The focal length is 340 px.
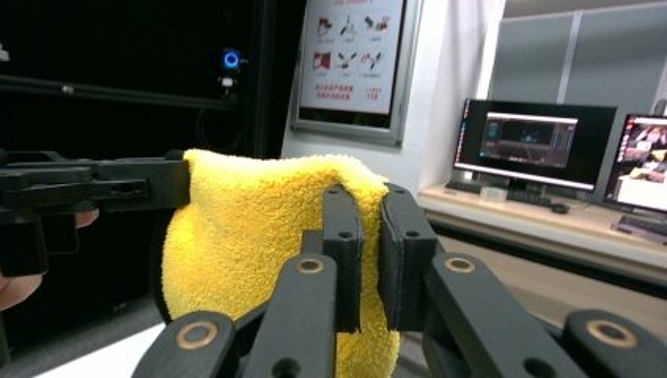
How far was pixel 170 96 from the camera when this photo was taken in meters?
1.305

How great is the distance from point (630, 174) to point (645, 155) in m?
0.084

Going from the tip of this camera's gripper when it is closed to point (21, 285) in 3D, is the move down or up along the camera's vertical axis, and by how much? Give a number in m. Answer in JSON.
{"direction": "down", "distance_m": 0.043}

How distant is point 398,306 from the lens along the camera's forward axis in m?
0.081

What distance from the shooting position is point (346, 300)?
7.3 cm

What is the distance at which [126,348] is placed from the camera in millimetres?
554

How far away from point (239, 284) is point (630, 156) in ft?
5.549

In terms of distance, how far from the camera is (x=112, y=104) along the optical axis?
1216 mm

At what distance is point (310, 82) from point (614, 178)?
54.51 inches

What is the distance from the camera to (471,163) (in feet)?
5.708

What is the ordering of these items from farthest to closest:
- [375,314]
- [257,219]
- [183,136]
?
[183,136]
[257,219]
[375,314]

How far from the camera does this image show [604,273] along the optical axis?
0.855 m

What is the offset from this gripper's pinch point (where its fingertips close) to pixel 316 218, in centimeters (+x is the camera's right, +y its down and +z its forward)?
(-1.4, 0.4, 0.9)

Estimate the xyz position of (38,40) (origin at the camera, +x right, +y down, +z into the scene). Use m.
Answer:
(-0.870, -0.439, 1.005)

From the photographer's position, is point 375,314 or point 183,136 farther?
point 183,136

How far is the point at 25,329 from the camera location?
127.2cm

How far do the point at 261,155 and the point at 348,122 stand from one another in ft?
1.424

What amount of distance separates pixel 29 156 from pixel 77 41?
1186 mm

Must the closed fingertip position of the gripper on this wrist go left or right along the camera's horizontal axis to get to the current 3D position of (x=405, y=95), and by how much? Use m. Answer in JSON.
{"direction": "right", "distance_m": 0.295}

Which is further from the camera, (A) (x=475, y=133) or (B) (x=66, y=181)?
(A) (x=475, y=133)

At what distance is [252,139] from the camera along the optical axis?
1.569 m

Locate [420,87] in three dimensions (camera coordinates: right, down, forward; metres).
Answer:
(0.364, -0.419, 1.412)

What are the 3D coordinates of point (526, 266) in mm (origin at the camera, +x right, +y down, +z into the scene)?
(730, 295, 1283)

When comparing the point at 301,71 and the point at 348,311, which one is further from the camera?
the point at 301,71

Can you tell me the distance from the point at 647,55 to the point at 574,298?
108.7 cm

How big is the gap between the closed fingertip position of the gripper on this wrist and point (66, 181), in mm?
138

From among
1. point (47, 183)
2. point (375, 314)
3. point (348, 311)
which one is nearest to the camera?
point (348, 311)
